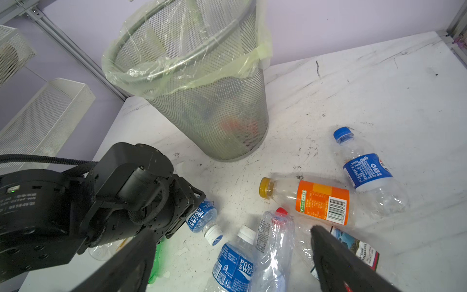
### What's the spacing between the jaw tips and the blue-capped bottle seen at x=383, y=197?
28.1 centimetres

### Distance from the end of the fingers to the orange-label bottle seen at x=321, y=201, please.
23.3 centimetres

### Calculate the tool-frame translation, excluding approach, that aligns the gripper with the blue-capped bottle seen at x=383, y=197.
right 23.4 centimetres and down 9.6 centimetres

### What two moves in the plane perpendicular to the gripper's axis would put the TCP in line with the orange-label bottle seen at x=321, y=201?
right 15.1 centimetres and down 11.5 centimetres

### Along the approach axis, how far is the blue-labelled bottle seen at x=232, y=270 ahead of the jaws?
8.5 centimetres

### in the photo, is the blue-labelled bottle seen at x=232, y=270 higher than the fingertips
no

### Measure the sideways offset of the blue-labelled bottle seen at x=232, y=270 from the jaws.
right 0.5 centimetres

